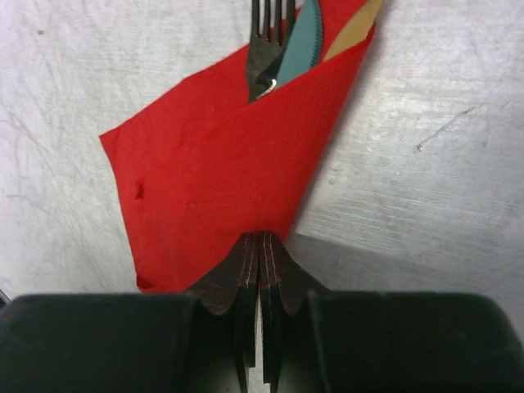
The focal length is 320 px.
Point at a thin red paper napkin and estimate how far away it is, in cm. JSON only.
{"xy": [211, 167], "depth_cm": 16.2}
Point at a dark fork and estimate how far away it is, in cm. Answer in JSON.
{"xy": [266, 42], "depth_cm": 14.2}
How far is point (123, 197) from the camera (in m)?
0.227
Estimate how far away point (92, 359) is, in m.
0.029
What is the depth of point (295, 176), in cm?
14.3
